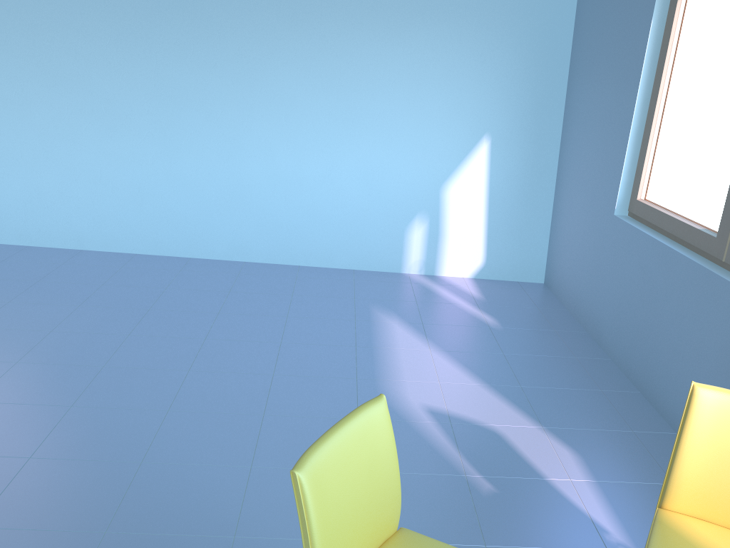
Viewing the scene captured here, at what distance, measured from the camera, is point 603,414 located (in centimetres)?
279

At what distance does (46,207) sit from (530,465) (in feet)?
12.1

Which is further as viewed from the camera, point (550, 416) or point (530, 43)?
point (530, 43)

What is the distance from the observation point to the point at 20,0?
13.2ft

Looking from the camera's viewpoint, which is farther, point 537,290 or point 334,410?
point 537,290

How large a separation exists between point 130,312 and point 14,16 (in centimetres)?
215

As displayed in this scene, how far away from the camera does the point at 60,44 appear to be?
4.09m

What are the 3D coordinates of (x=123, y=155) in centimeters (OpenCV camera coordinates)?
(-164, -81, 430)

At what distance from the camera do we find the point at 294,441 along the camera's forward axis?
7.99 ft

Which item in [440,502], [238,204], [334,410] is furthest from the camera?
[238,204]

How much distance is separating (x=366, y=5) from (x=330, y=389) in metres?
2.60

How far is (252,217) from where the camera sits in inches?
174

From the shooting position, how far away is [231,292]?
12.8 ft

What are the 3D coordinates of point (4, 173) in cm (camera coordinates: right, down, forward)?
(-249, -69, 436)

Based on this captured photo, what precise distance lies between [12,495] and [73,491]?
0.18 m

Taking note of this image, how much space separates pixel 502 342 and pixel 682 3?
1.87 m

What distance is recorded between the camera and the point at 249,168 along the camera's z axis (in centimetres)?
430

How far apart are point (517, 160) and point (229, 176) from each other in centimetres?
197

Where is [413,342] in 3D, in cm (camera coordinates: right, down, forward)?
(26, 37, 338)

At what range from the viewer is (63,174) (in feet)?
14.3

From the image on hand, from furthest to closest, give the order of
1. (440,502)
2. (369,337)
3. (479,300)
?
(479,300) → (369,337) → (440,502)

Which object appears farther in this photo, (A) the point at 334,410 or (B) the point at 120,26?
(B) the point at 120,26

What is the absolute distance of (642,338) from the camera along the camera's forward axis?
3017 mm
